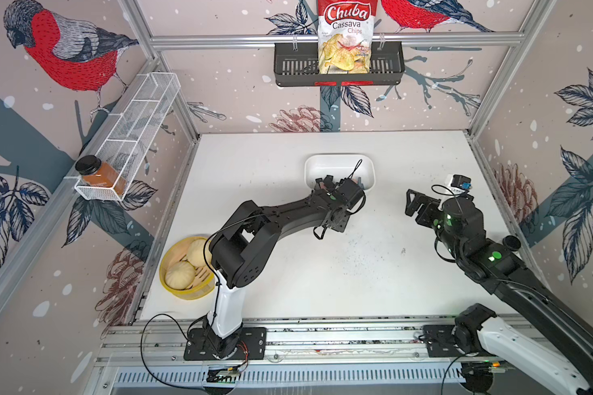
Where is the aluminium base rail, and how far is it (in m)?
(148, 343), 0.764 m
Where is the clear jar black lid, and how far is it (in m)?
(512, 242), 0.812 m
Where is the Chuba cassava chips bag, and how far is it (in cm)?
(345, 16), 86.5 cm
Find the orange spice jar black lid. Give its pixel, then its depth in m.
(94, 171), 0.604 m
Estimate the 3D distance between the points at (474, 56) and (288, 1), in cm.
67.5
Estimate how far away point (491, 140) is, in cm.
118.1
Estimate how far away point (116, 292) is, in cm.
80.2
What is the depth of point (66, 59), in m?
0.670
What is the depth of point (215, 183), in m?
1.074
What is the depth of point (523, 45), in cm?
94.9
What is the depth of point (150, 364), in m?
0.727
